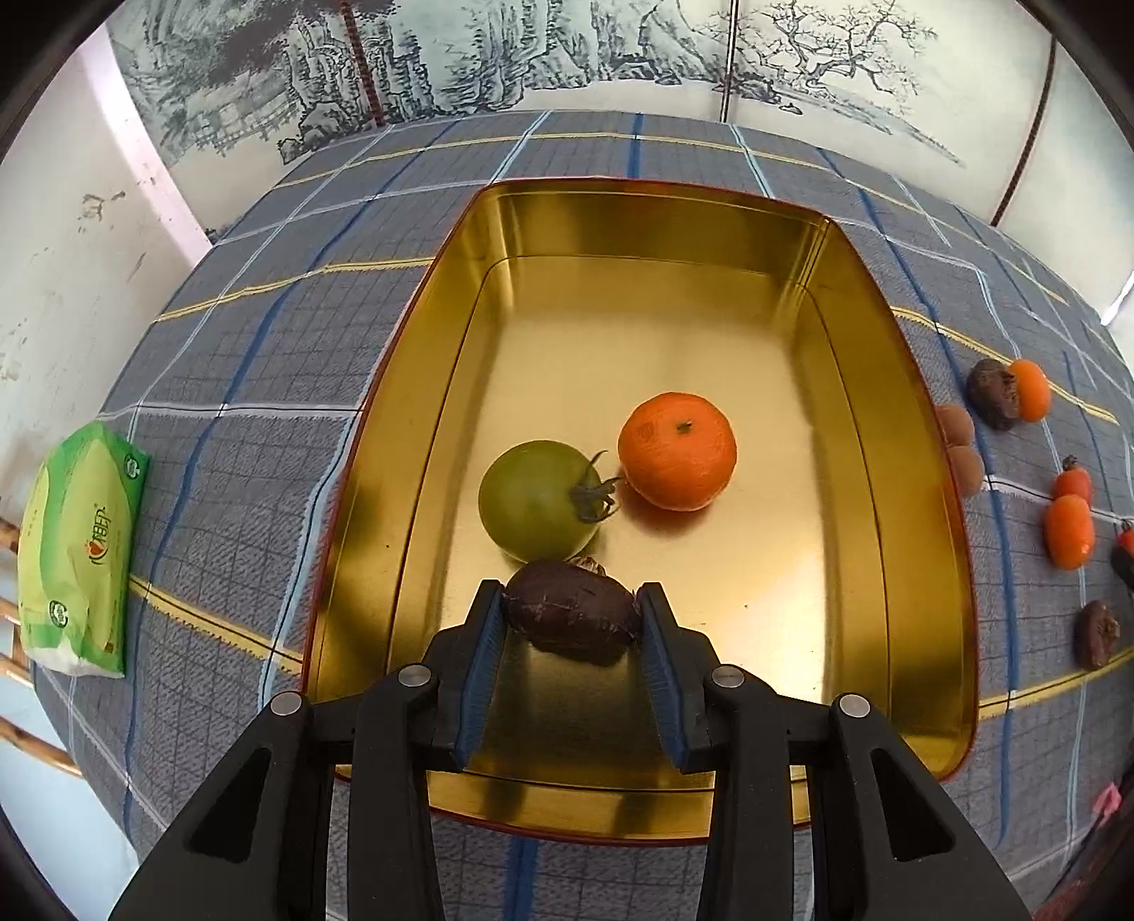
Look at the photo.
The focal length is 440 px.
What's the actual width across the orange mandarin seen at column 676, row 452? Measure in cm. approx. 3.7 cm
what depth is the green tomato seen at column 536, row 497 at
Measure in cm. approx. 11.7 cm
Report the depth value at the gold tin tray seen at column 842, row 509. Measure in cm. approx. 14.5 cm
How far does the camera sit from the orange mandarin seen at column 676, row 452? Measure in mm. approx. 126 mm
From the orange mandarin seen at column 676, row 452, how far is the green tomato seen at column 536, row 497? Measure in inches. approx. 1.7 in
